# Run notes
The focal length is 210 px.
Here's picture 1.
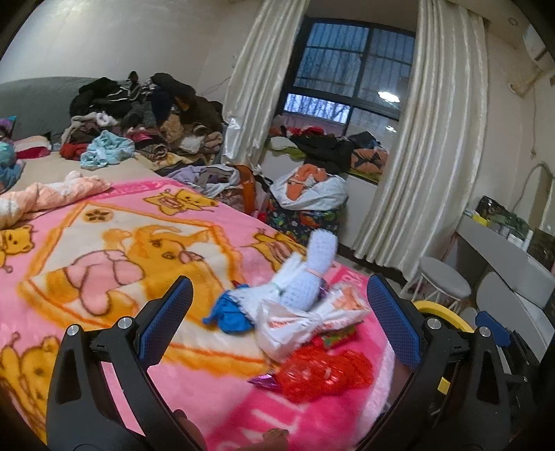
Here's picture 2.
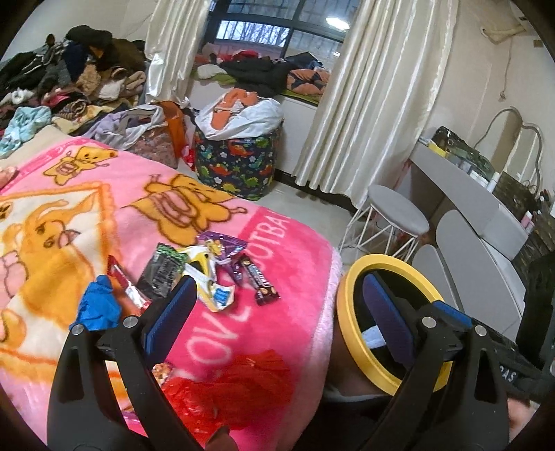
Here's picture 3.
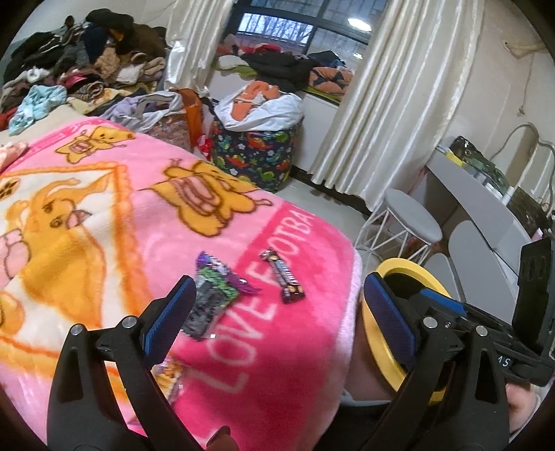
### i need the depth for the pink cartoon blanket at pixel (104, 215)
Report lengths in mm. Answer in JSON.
{"value_mm": 210}

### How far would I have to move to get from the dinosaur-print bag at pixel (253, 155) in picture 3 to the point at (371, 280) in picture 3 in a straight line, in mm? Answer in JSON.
{"value_mm": 1123}

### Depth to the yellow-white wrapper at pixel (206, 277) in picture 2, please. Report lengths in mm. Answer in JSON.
{"value_mm": 233}

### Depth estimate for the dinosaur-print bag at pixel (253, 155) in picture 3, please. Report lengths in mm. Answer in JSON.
{"value_mm": 1141}

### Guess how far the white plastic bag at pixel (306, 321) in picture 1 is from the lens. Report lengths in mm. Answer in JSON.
{"value_mm": 232}

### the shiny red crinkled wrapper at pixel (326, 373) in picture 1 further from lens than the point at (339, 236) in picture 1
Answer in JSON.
{"value": false}

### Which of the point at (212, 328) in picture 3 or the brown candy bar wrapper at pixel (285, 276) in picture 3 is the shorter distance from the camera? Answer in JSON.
{"value": "point at (212, 328) in picture 3"}

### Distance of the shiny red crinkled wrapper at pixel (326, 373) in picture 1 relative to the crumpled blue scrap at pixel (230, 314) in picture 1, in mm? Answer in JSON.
{"value_mm": 140}

